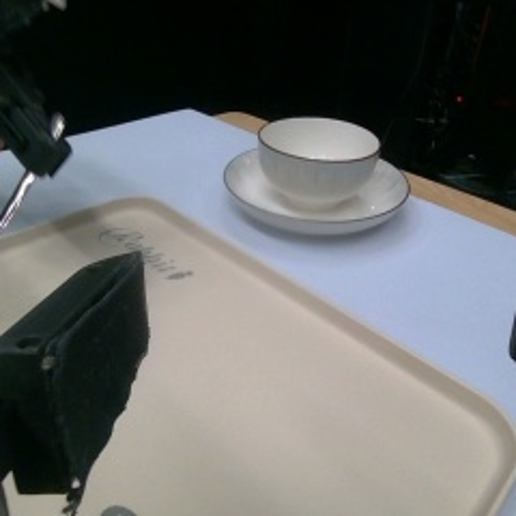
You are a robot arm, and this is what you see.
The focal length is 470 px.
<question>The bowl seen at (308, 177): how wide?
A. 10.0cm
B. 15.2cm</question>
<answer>A. 10.0cm</answer>
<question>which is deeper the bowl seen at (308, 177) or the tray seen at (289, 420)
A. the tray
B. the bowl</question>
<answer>B. the bowl</answer>
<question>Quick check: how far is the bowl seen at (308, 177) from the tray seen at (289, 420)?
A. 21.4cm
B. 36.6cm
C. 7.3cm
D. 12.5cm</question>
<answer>A. 21.4cm</answer>
